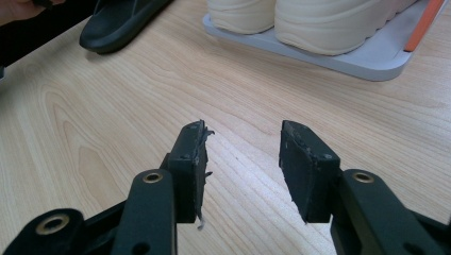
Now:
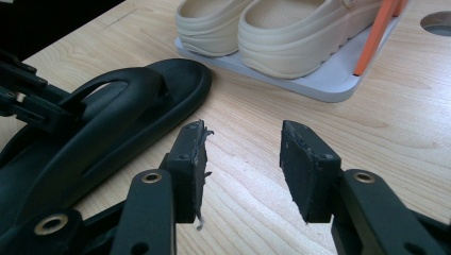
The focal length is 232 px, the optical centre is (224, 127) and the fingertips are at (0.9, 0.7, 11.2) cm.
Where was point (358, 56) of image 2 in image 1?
[411, 30]
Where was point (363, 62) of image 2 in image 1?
[417, 36]
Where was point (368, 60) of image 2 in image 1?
[423, 34]
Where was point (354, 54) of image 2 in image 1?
[404, 29]
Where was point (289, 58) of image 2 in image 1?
[333, 32]
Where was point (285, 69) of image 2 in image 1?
[327, 44]
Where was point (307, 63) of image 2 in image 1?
[353, 37]
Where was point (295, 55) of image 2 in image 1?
[339, 28]
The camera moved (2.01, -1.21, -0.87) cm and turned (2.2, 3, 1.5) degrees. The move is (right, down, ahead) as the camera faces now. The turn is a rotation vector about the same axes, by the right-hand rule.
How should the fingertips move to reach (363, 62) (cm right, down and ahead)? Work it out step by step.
Same point in image 1: (417, 36)
Lens distortion: small
Without the rotation = (417, 36) rotated by (-2.2, -3, -1.5) degrees = (393, 45)
Disparity in x = 393 - 363 = 30 px
Pixels from centre = 393 - 224 = 169 px
Depth = (focal length × move right - pixels from centre × move ahead) / disparity = (232 × 2.01 - 169 × (-0.87)) / 30 = (466.32 - (-147.03)) / 30 = 613.35 / 30 = 20.4 cm
Right of the camera = (x - centre x) × depth / focal length = (363 - 224) × 20.4 / 232 = 12.2 cm
Down from the camera = (y - centre y) × depth / focal length = (62 - 127) × 20.4 / 232 = -5.7 cm
From the fingertips = (right, down, depth) - fingertips = (12.2, -5.7, 20.4) - (0.9, 0.7, 11.2) = (11.3, -6.4, 9.2) cm
Is that point where the fingertips would close? no
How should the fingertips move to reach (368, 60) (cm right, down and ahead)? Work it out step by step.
Same point in image 1: (423, 34)
Lens distortion: small
Without the rotation = (423, 34) rotated by (-2.2, -3, -1.5) degrees = (398, 43)
Disparity in x = 398 - 368 = 30 px
Pixels from centre = 398 - 224 = 174 px
Depth = (focal length × move right - pixels from centre × move ahead) / disparity = (232 × 2.01 - 174 × (-0.87)) / 30 = (466.32 - (-151.38)) / 30 = 617.7 / 30 = 20.6 cm
Right of the camera = (x - centre x) × depth / focal length = (368 - 224) × 20.6 / 232 = 12.8 cm
Down from the camera = (y - centre y) × depth / focal length = (60 - 127) × 20.6 / 232 = -5.9 cm
From the fingertips = (right, down, depth) - fingertips = (12.8, -5.9, 20.6) - (0.9, 0.7, 11.2) = (11.9, -6.6, 9.4) cm
Is that point where the fingertips would close? no
